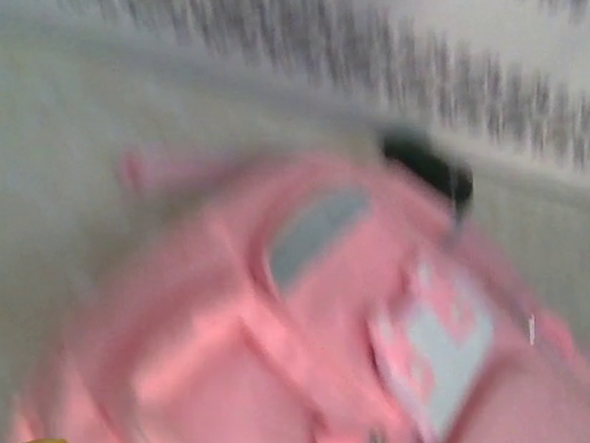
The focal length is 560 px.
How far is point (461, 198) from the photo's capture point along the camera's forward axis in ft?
1.722

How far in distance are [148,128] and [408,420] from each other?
0.287 metres

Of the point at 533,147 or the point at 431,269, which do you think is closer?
the point at 431,269

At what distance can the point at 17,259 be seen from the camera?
0.327 meters

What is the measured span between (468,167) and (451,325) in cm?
28.3

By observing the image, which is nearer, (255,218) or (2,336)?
(2,336)

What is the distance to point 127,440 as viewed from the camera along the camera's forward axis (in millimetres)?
227

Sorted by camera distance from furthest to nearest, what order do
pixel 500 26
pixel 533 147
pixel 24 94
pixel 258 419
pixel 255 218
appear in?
pixel 533 147
pixel 500 26
pixel 24 94
pixel 255 218
pixel 258 419

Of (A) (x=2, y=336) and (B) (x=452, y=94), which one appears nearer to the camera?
(A) (x=2, y=336)

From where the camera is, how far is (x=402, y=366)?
0.328m

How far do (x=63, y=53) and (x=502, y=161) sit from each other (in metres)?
0.445

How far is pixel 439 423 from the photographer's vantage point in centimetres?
31.7

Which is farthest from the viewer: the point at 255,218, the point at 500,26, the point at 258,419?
the point at 500,26

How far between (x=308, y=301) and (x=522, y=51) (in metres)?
0.336

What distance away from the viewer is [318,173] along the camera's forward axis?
1.290ft

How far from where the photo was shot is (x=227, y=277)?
30.2 cm

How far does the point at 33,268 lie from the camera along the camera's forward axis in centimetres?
32.7

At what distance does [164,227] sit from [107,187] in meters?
0.048

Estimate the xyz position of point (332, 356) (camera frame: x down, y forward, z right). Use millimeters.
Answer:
(76, 309, 21)

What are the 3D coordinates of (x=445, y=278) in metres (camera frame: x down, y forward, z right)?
(0.039, 0.379, 0.101)

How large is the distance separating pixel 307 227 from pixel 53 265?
157 mm

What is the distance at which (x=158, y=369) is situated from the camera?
246 millimetres

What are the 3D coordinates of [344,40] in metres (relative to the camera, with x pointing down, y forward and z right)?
(-0.151, 0.486, 0.041)
